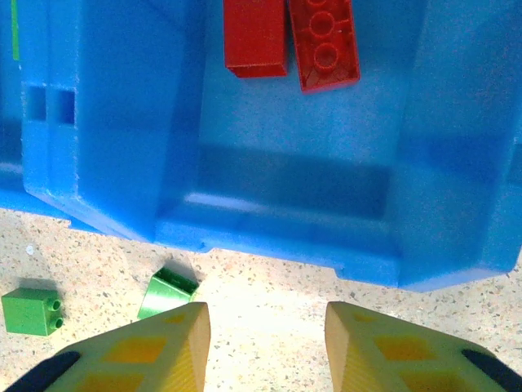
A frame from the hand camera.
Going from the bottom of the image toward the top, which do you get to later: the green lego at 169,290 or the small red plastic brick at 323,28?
the small red plastic brick
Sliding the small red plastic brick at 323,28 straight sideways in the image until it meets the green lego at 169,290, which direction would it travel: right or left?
left
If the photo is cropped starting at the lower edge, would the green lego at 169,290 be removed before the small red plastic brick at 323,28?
yes
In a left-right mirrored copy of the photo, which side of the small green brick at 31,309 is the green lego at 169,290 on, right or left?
left
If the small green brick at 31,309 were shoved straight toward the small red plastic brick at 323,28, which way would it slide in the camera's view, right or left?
right
